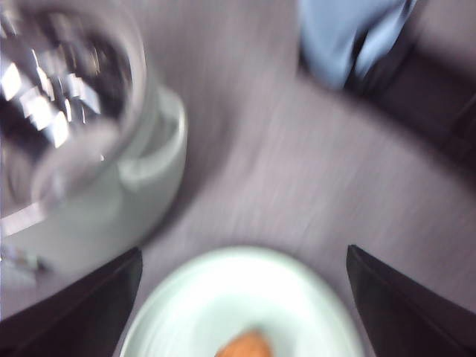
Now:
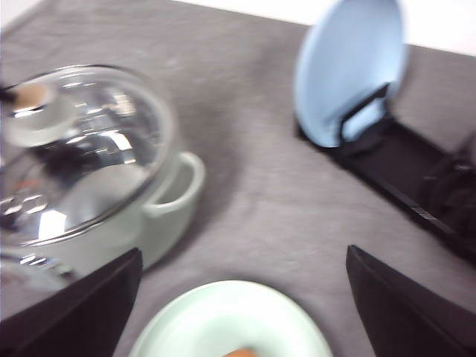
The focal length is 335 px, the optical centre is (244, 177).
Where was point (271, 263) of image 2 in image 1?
[278, 226]
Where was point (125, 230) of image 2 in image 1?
[99, 205]
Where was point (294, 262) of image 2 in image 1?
[305, 223]
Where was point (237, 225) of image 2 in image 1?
[237, 185]
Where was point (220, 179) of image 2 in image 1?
[213, 132]
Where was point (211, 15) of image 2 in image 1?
out of view
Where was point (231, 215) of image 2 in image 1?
[229, 173]
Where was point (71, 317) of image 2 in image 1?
on the gripper
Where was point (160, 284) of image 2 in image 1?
[153, 256]
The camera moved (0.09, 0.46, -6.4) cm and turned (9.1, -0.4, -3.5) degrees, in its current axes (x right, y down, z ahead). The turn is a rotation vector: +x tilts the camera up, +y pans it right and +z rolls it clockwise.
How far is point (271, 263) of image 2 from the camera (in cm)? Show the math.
In image 1: (278, 226)
Lens distortion: small
Corrected for the turn = (278, 226) rotated by (-9.1, 0.4, 3.5) degrees = (277, 284)
Parallax in y = 284 - 263 = 21 px
Pixels from centre = 284 - 177 = 107 px
Depth = (focal length × move down - pixels from centre × move ahead) / parallax = (335 × 0.46 - 107 × (-6.4)) / 21 = (154.1 - (-684.8)) / 21 = 838.9 / 21 = 39.9 cm
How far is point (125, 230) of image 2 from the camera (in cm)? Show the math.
In image 1: (99, 205)
Lens distortion: small
Corrected for the turn = (99, 205) rotated by (-9.1, 0.4, 3.5) degrees = (95, 250)
Parallax in x = 95 - 125 = -30 px
Pixels from centre = 95 - 244 = -149 px
Depth = (focal length × move right - pixels from centre × move ahead) / parallax = (335 × 0.09 - (-149) × (-6.4)) / (-30) = (30.15 - 953.6) / (-30) = -923.45 / (-30) = 30.8 cm
